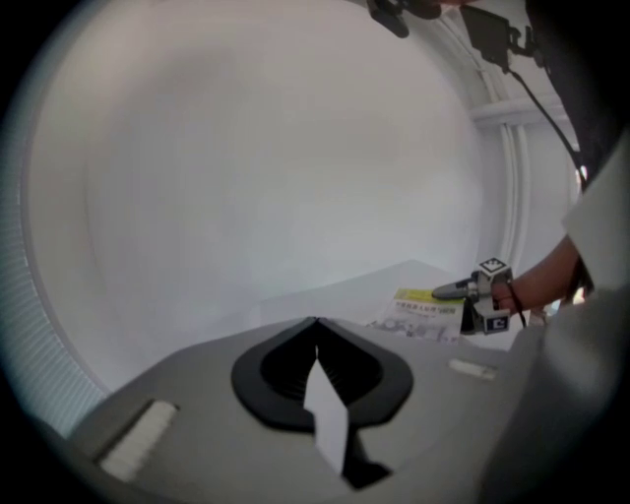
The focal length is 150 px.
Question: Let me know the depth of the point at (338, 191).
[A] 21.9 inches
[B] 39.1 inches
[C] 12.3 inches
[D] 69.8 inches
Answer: [A]

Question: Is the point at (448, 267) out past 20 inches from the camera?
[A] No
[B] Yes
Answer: [B]

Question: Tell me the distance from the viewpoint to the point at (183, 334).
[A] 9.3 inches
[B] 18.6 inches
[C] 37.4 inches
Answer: [B]

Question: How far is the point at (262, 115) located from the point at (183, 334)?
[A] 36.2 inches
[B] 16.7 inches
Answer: [A]

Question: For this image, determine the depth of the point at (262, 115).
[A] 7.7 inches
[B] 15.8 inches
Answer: [B]

